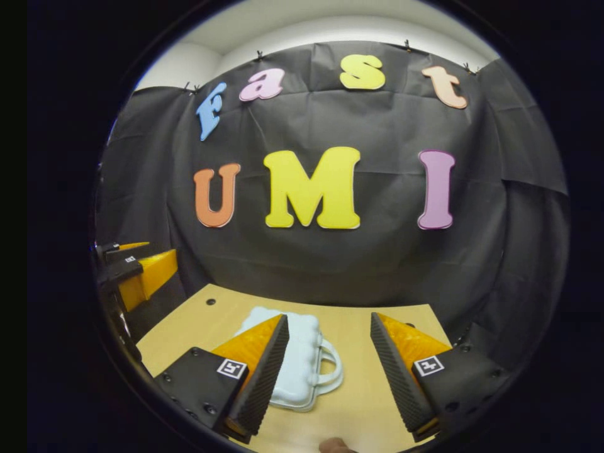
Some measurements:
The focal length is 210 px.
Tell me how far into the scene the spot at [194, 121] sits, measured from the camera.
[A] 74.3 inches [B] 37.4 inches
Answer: [B] 37.4 inches
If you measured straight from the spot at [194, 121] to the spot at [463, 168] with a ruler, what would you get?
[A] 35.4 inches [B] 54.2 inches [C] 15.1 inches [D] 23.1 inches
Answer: [B] 54.2 inches
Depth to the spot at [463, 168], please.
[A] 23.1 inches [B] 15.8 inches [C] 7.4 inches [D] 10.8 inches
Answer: [A] 23.1 inches
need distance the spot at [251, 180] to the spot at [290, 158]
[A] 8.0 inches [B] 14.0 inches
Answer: [A] 8.0 inches
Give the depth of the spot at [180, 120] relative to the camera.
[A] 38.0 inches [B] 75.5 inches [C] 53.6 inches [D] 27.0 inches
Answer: [A] 38.0 inches
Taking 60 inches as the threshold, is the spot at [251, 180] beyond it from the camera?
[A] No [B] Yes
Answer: [A] No
